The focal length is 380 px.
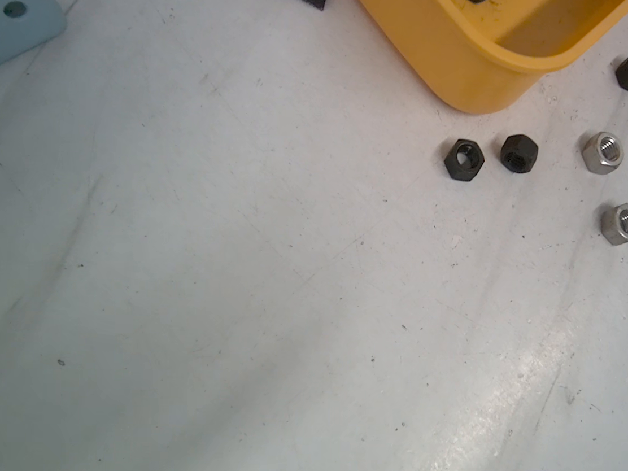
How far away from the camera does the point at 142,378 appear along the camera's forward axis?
192 mm

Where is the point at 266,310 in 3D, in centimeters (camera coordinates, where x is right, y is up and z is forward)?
(-2.2, -3.7, 20.2)

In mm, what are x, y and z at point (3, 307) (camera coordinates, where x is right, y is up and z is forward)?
(-130, -31, 196)

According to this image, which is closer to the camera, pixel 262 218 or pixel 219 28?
pixel 262 218

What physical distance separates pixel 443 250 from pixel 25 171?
0.676ft

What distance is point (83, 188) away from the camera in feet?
0.689

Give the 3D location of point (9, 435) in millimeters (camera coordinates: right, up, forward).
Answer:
(-124, -80, 185)

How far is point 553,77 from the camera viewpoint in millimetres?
248

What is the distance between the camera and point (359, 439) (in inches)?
7.47

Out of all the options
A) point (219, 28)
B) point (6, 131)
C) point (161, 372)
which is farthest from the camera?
point (219, 28)

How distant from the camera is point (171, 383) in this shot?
192 mm

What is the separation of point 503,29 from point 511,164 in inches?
3.56

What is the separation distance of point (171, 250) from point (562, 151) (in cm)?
24.6

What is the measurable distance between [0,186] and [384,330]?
0.187 metres

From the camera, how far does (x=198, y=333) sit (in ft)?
0.649

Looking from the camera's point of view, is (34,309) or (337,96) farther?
(337,96)

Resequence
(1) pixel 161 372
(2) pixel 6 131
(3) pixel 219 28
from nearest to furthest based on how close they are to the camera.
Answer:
(1) pixel 161 372 < (2) pixel 6 131 < (3) pixel 219 28

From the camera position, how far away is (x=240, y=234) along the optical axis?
0.210 meters

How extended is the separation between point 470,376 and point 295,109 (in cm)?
17.4

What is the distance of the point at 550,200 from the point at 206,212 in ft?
0.682

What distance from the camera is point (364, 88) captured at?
0.233m

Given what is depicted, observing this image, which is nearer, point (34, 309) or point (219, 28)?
point (34, 309)

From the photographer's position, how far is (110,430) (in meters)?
0.187
